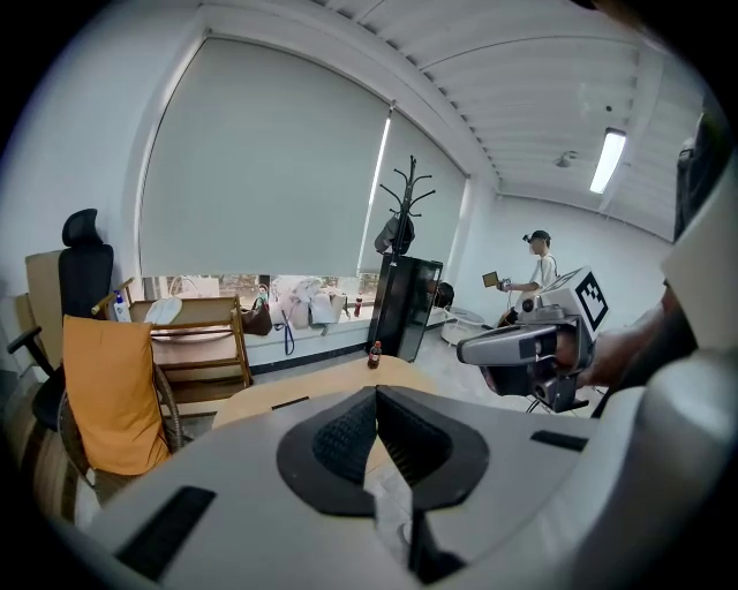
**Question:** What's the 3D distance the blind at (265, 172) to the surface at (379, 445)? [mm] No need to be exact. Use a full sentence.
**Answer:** The blind at (265, 172) and the surface at (379, 445) sit about 1623 mm from each other.

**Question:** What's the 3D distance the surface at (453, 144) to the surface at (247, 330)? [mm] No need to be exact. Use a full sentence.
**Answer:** The surface at (453, 144) and the surface at (247, 330) sit about 2997 mm from each other.

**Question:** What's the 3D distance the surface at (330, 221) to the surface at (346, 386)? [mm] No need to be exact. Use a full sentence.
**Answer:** The surface at (330, 221) and the surface at (346, 386) sit about 1217 mm from each other.

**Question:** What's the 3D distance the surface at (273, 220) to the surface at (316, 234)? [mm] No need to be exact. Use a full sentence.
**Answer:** The surface at (273, 220) and the surface at (316, 234) sit about 345 mm from each other.

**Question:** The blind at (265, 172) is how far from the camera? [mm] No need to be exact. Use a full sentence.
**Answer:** The estimated depth of the blind at (265, 172) from the camera is 925 mm.

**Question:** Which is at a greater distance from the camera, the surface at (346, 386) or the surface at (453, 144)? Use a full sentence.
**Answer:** Comparing the surface at (346, 386) with the surface at (453, 144), the object at greater depth is the surface at (453, 144).

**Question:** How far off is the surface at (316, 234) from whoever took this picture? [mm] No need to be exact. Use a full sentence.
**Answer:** The surface at (316, 234) sits 1317 mm from the camera.

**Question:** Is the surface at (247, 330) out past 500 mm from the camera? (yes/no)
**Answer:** Yes

